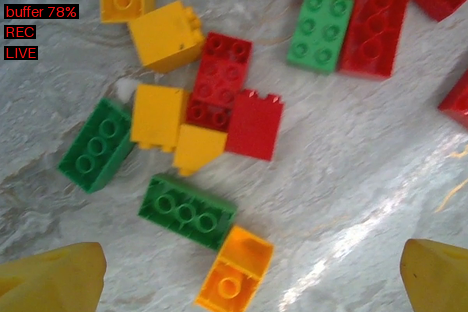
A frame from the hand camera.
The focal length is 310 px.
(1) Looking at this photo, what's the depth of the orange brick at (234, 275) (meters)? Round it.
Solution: 0.19 metres
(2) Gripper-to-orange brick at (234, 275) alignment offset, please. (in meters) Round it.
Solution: 0.01 metres to the left, then 0.09 metres down
